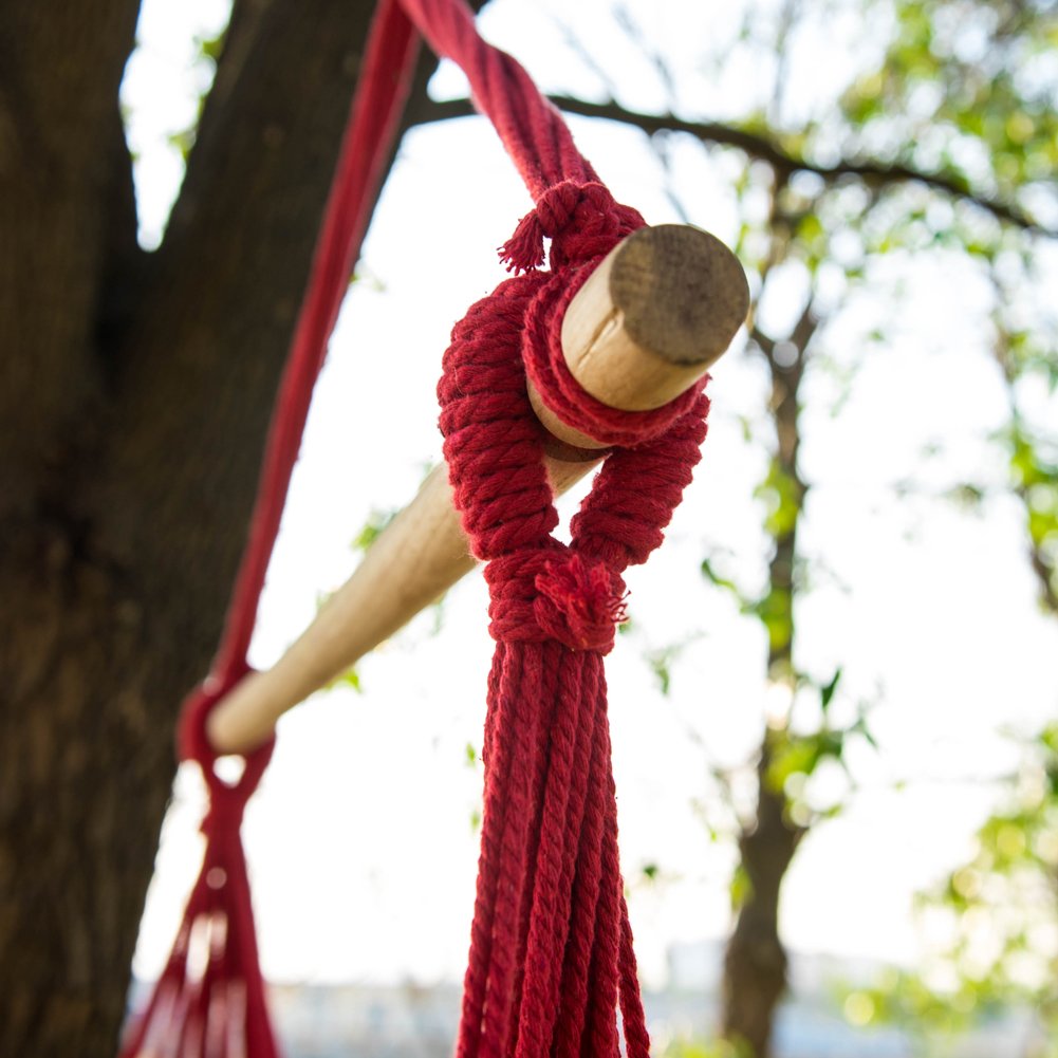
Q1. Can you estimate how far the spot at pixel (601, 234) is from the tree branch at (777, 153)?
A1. 4.9 feet

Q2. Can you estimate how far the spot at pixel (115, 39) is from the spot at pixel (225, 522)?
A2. 1.7 feet

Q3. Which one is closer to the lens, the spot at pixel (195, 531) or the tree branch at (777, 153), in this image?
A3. the spot at pixel (195, 531)

